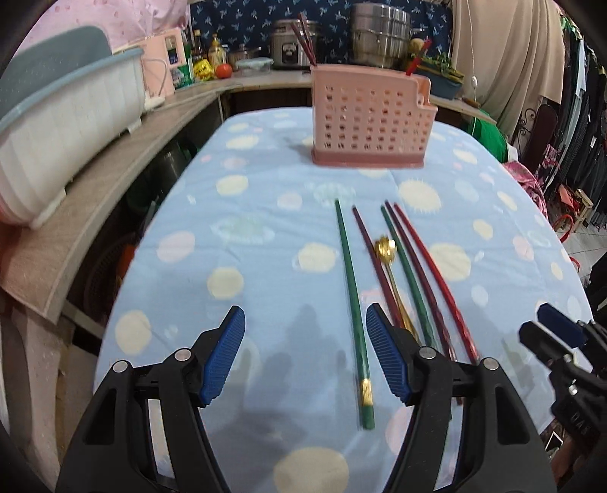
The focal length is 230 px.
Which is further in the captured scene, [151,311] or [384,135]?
[384,135]

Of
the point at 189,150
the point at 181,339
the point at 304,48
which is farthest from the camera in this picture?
the point at 189,150

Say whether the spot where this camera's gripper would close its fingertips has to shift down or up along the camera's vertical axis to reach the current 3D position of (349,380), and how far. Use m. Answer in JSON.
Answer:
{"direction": "down", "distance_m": 0.066}

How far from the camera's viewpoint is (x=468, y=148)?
0.414m

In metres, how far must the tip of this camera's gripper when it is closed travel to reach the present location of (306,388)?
0.072

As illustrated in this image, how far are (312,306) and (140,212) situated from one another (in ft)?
1.903

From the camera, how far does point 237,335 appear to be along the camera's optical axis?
0.104 metres

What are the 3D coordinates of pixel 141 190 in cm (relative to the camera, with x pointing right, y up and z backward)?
(-46.4, 15.9, -53.4)

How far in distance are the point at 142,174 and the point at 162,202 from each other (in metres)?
0.112

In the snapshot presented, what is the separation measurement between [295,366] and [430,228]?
21.1 cm

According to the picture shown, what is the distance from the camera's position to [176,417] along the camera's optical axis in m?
0.044

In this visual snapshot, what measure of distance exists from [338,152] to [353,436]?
0.332 meters

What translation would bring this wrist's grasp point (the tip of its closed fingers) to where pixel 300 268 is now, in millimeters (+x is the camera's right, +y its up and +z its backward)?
(-3, 14, -86)

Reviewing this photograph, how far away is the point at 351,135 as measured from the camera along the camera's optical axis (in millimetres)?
293

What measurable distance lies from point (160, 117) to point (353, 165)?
420mm

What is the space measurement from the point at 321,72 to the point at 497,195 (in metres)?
0.349

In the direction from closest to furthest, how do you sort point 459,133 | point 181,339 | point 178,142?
1. point 181,339
2. point 459,133
3. point 178,142

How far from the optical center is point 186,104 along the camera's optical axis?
0.425 metres

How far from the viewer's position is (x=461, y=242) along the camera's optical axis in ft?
0.765

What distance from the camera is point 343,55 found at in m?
0.972

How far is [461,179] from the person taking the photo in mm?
318

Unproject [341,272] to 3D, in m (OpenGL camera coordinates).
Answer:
(0.034, -0.024, -0.213)

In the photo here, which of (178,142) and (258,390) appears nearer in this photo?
(258,390)

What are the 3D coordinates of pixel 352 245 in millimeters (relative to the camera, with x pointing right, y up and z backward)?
(49, 0, -233)

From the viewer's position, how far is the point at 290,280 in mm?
208

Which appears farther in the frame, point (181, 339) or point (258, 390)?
point (181, 339)

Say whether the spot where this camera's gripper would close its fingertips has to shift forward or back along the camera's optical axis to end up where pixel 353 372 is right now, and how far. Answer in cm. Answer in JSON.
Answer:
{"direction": "forward", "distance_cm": 2.4}
